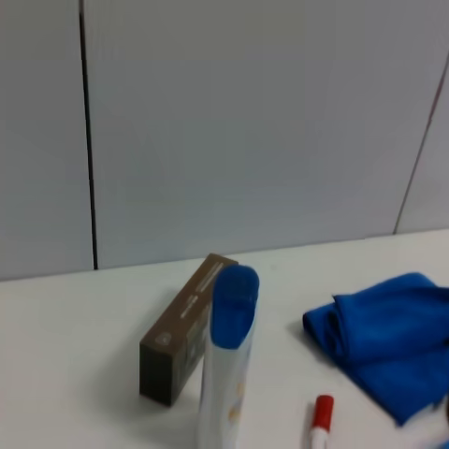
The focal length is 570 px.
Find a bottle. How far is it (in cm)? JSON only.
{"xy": [236, 285], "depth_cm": 41.0}
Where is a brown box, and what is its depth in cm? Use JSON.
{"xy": [171, 348], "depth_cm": 48.4}
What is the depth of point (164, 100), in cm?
57.3
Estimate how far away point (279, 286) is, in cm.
67.6
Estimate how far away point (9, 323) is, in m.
0.587
